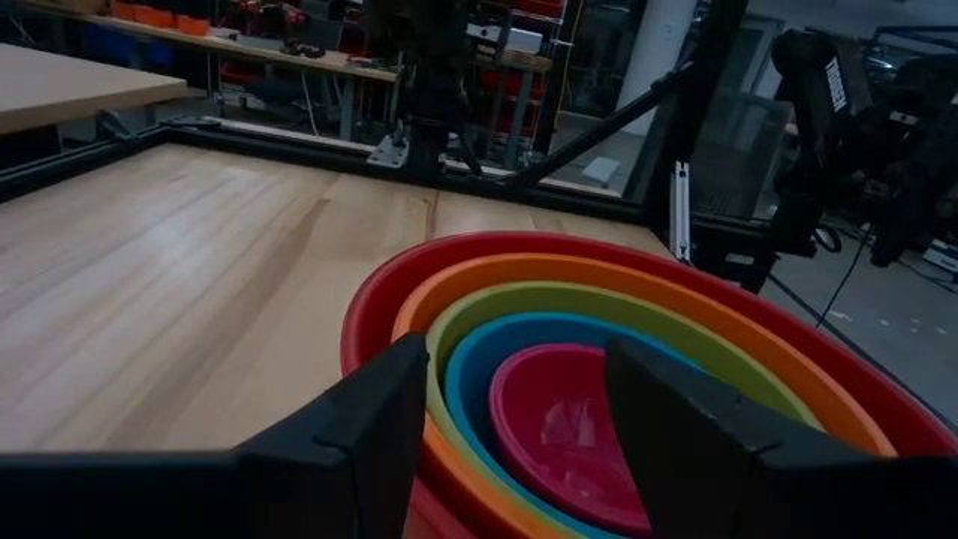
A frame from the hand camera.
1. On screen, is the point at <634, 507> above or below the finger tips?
below
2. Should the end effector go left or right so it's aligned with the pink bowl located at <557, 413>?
right
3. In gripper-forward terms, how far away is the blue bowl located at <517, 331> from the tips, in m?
0.129 m
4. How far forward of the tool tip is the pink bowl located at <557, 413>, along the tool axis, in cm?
11.1 cm
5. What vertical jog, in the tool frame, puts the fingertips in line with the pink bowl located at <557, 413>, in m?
down by 0.095 m
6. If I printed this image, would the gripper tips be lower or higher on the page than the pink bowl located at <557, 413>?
higher
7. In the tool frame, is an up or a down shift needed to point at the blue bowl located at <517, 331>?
down
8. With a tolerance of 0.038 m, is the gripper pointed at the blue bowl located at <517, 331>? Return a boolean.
false
